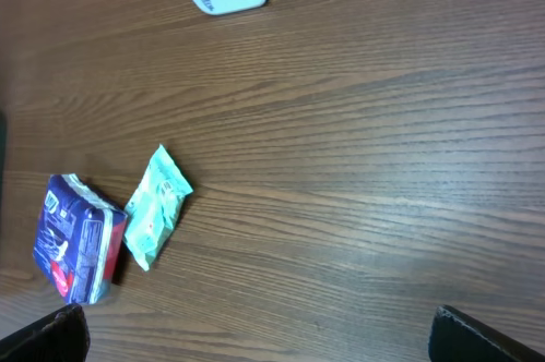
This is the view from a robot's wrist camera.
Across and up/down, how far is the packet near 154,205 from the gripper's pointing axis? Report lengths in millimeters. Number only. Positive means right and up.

[-123, -115]

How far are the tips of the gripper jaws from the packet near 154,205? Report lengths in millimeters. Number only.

348

